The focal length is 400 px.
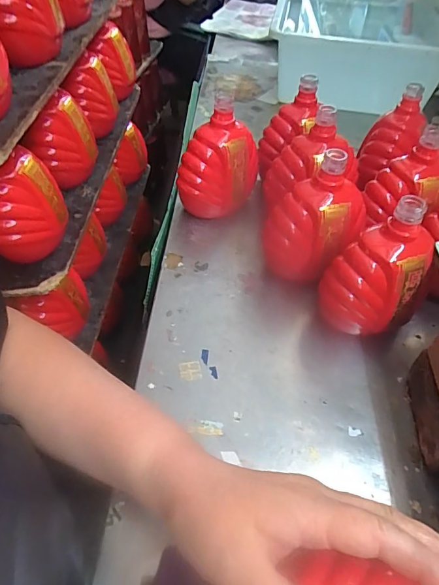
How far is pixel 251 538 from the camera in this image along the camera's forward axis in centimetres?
19.3

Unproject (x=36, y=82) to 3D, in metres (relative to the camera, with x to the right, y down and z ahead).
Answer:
(-0.212, -0.243, 0.461)

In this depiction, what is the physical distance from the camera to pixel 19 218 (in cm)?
46.7

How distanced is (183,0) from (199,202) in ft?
2.989

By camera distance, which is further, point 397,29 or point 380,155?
point 397,29

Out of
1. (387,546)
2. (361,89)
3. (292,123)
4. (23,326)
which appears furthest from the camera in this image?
(361,89)

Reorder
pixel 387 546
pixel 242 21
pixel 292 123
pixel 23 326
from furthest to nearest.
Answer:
1. pixel 242 21
2. pixel 292 123
3. pixel 23 326
4. pixel 387 546

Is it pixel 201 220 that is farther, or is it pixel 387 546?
pixel 201 220

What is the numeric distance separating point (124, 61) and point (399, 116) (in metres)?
0.506

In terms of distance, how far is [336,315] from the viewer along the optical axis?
1.488ft

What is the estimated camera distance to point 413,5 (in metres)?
0.906

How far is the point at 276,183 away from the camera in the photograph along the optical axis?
56.3cm

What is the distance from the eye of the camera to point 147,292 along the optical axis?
532 mm

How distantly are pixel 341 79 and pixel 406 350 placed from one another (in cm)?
64.2

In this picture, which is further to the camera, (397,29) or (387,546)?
(397,29)

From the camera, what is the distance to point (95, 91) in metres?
0.652

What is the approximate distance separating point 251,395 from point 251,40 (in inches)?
40.55

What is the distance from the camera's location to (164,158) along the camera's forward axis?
1.469 m

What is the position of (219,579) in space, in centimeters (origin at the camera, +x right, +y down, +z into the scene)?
(0.0, 13.5, 18.6)

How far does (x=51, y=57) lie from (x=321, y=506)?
561 mm

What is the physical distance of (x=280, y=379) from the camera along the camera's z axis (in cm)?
43.7

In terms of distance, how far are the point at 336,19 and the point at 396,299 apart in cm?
105.3

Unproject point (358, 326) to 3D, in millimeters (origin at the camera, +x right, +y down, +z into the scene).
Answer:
(157, 39, 450)
